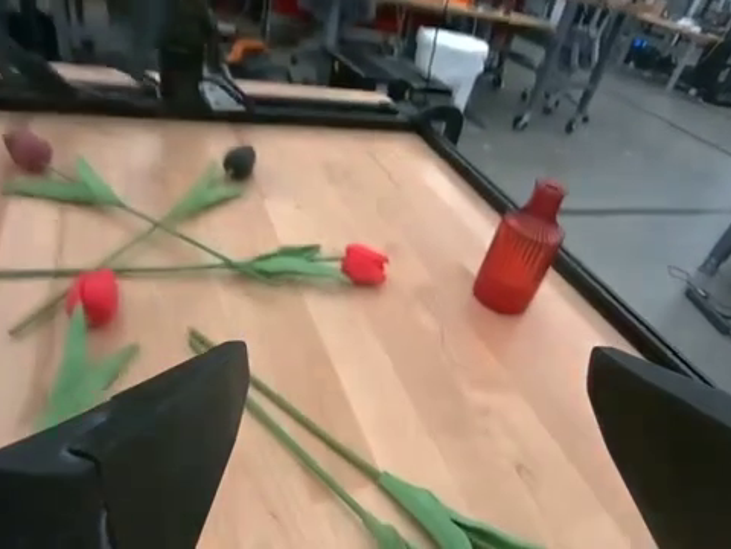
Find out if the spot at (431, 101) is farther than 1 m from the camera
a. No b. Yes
b.
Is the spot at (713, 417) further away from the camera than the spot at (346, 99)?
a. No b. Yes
a.
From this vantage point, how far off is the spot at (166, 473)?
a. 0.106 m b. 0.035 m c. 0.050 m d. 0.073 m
d.
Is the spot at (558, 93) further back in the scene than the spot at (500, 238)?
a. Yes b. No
a.
